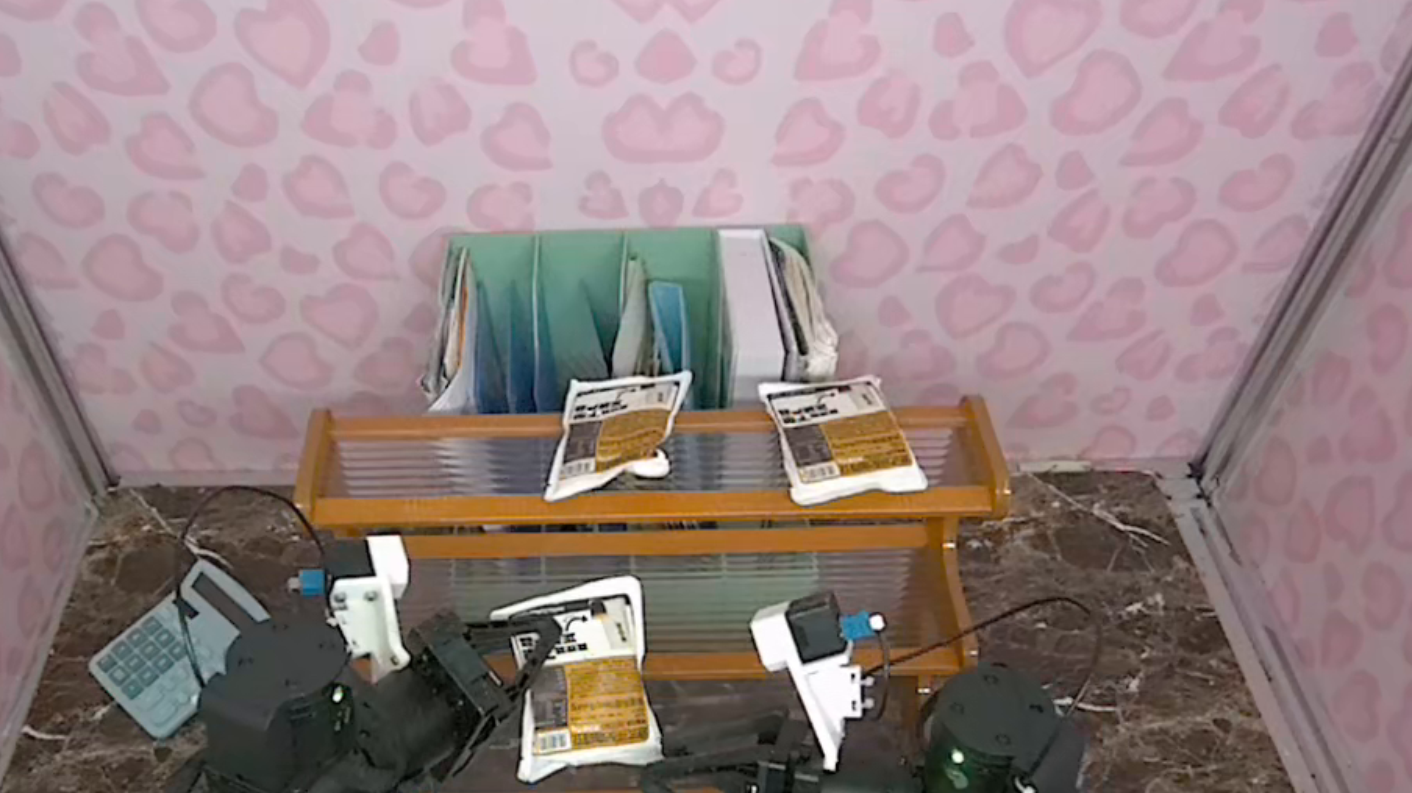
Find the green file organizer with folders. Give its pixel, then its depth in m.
(536, 312), 1.086 m
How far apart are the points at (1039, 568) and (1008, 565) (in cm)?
3.0
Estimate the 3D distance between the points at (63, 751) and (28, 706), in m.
0.075
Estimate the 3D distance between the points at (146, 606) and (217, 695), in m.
0.642
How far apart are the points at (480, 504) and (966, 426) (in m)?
0.359
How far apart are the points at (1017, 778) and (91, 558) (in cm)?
95.0
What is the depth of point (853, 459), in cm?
81.4
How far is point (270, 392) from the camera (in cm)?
119.5
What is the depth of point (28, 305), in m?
1.092
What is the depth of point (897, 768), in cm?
65.1
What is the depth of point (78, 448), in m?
1.215
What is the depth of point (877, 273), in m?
1.103
